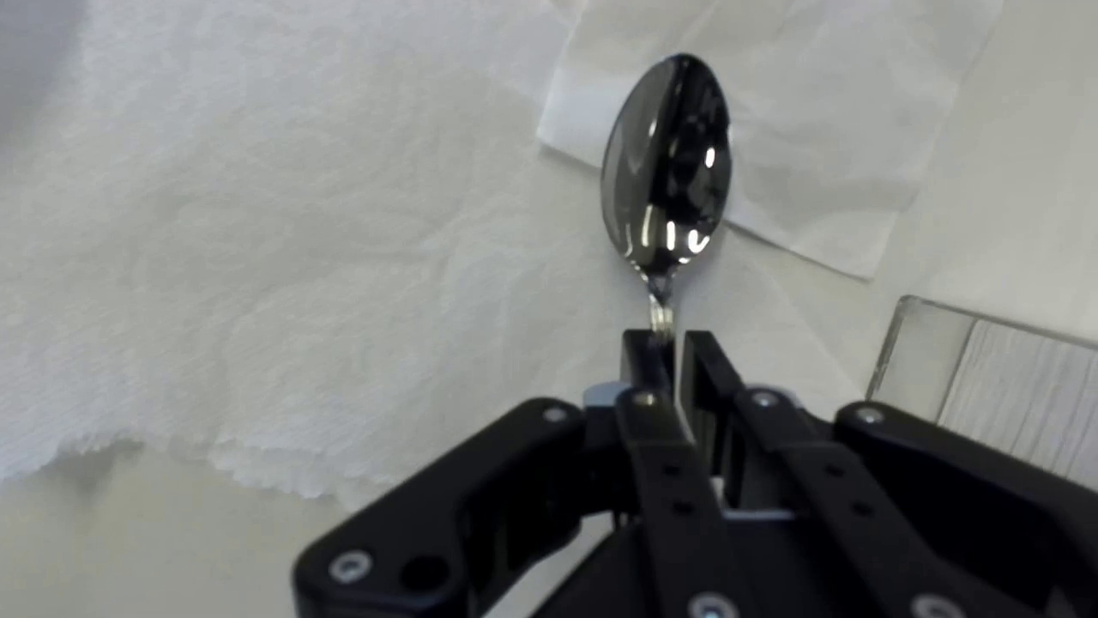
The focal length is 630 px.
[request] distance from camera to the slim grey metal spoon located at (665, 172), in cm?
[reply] 15.9 cm or so.
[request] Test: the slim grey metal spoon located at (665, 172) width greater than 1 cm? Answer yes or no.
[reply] yes
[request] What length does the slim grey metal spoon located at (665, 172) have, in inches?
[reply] Around 2.5 in long.
